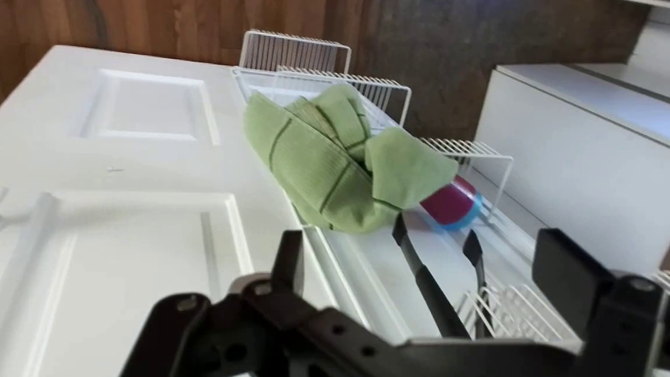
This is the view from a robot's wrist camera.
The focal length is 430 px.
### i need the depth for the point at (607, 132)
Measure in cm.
110.4 cm

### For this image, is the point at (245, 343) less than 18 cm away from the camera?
yes

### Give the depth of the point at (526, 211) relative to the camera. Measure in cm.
139.8 cm

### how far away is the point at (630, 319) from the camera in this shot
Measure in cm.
9.2 cm

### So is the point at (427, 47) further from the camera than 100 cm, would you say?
yes

